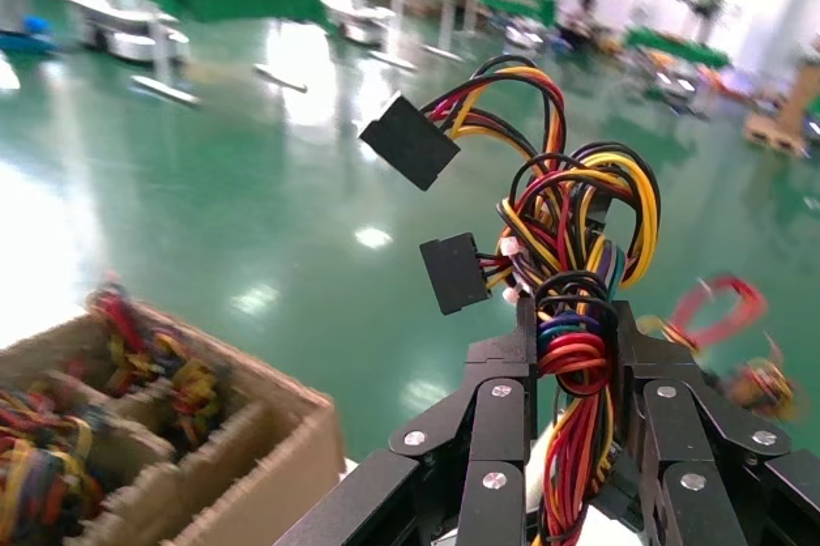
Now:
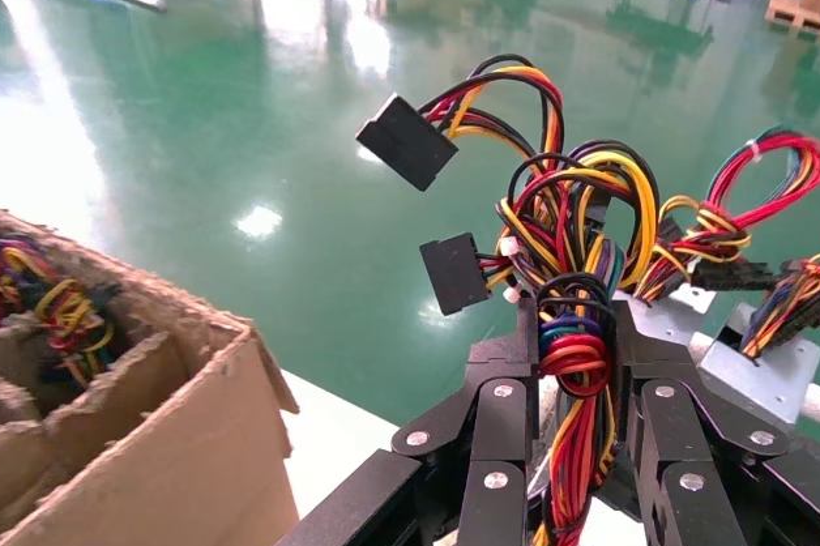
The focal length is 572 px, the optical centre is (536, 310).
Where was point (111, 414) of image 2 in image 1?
[221, 465]
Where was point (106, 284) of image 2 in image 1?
[219, 363]
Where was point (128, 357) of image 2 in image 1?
[234, 419]
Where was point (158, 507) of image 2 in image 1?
[259, 540]
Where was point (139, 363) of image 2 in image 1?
[243, 425]
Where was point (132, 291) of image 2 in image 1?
[237, 369]
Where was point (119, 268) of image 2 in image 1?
[229, 351]
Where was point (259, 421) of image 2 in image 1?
[328, 477]
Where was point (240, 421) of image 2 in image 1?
[318, 475]
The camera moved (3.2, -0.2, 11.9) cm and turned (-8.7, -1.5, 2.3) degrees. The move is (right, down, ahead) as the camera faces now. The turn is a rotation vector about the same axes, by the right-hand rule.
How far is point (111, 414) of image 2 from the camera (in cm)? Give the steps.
In image 1: (221, 465)
Lens distortion: small
Corrected for the turn = (221, 465) rotated by (8.7, 1.5, -2.3) degrees = (254, 385)
Parallax in x = 254 - 111 = 143 px
Pixels from centre = 254 - 536 = -282 px
Depth = (focal length * move right - pixels from centre * move ahead) / parallax = (572 * 3.2 - (-282) * 11.9) / 143 = (1830.4 - (-3355.8)) / 143 = 5186.2 / 143 = 36.3 cm
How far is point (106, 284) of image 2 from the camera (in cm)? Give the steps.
In image 1: (219, 363)
Lens distortion: small
Corrected for the turn = (219, 363) rotated by (8.7, 1.5, -2.3) degrees = (240, 288)
Parallax in x = 240 - 106 = 134 px
Pixels from centre = 240 - 536 = -296 px
Depth = (focal length * move right - pixels from centre * move ahead) / parallax = (572 * 3.2 - (-296) * 11.9) / 134 = (1830.4 - (-3522.4)) / 134 = 5352.8 / 134 = 39.9 cm
